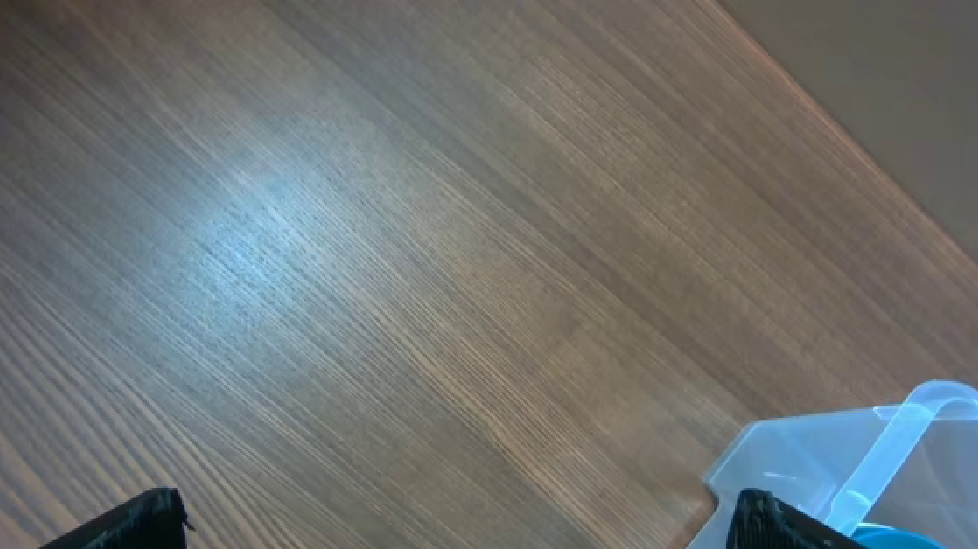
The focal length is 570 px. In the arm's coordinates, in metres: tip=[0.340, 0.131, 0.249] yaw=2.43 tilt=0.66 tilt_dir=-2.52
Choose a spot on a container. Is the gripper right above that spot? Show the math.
Container: at (928, 465)
Spot straight below the gripper: (380, 446)
Offset right in the image: about 0.300 m
Offset up in the image: about -0.007 m
Image right, in the arm's axes = (cos(yaw), sin(yaw)) = (cos(2.43), sin(2.43)) = (-0.757, 0.653)
Image up, in the arm's axes = (-sin(yaw), cos(yaw)) = (-0.653, -0.757)
Move = offset right * image right + offset up * image up = 0.300 * (-0.757, 0.653) + (-0.007) * (-0.653, -0.757) = (-0.223, 0.201) m
Target = tip + move = (0.340, 0.131) + (-0.223, 0.201) = (0.117, 0.332) m
Length of the move = sqrt((-0.223)^2 + 0.201^2) = 0.300 m
Lined up (within 0.02 m)? 0.300 >= 0.02, so no
